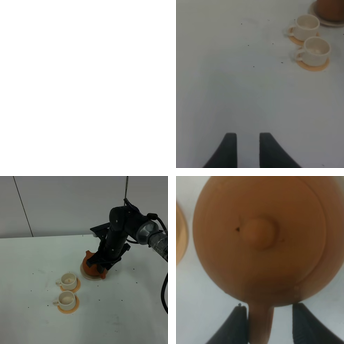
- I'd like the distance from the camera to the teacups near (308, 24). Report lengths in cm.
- Approx. 31.4cm
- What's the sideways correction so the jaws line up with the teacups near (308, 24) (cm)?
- 11.8cm right
